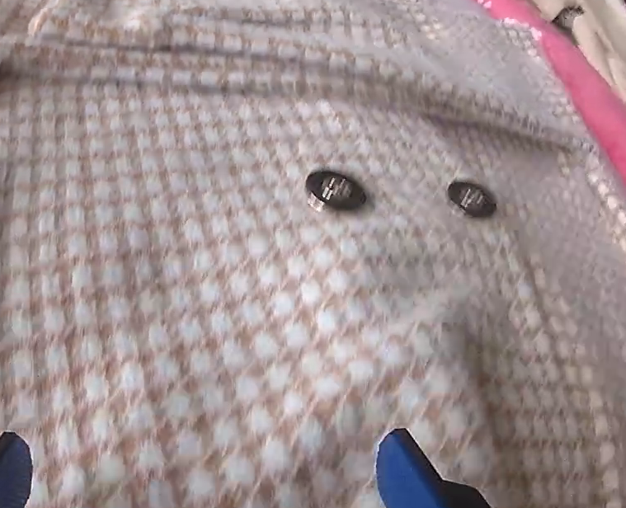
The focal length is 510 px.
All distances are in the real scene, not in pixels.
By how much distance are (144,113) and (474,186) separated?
16.8cm

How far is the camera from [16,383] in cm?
12.4

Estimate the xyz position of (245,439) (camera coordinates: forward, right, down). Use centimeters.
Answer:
(13.1, -1.7, 5.1)

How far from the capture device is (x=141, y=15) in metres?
0.230

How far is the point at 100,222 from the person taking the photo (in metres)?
0.172

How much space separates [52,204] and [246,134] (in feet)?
0.315

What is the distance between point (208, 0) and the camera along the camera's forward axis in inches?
10.60

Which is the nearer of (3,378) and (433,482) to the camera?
(433,482)

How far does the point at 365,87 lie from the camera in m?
0.268

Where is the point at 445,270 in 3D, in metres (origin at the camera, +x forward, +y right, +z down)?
(0.206, 0.056, 0.006)

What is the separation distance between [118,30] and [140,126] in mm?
57

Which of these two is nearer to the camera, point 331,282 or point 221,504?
point 221,504

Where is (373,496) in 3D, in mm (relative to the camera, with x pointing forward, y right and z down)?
(131, 19, 67)

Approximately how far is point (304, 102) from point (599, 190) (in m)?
0.225

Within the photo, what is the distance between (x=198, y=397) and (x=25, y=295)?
0.066m

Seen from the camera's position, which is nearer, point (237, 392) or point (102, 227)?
point (237, 392)

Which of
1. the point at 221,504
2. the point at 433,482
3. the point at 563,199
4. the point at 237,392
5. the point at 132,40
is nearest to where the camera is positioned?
the point at 433,482

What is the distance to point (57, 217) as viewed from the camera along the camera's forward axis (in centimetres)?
16.7

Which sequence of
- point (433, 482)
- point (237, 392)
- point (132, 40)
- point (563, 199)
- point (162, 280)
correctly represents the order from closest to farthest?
point (433, 482) → point (237, 392) → point (162, 280) → point (132, 40) → point (563, 199)

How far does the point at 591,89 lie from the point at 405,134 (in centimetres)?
35.0

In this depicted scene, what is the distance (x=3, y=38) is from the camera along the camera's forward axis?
19.6 centimetres

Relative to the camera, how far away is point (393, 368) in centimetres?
15.6

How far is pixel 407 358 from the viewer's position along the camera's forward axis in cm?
16.0
